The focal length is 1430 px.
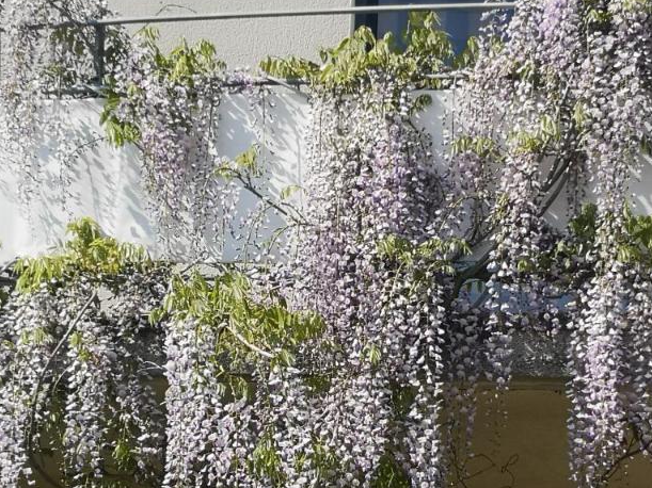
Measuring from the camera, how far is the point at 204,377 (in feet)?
14.6

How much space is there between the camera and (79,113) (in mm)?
4975

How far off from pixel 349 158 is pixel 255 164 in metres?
0.34

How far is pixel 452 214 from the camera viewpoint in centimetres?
464

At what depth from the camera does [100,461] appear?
190 inches

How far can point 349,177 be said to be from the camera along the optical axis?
4643 mm

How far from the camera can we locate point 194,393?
4464 millimetres

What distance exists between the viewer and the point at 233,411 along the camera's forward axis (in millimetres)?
4438

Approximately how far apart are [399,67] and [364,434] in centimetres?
123

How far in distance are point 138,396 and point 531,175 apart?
58.1 inches

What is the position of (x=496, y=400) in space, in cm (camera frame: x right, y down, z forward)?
(57, 52, 477)

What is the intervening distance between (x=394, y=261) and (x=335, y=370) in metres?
0.39

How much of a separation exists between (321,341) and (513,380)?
63 centimetres

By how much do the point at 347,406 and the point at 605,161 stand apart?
1115 mm

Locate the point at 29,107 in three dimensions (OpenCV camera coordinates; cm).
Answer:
(-101, -47, 491)

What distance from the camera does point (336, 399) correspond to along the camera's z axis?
442 cm

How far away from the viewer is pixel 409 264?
4473 millimetres

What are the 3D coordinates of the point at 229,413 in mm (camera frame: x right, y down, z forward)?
(-300, 531, 4449)
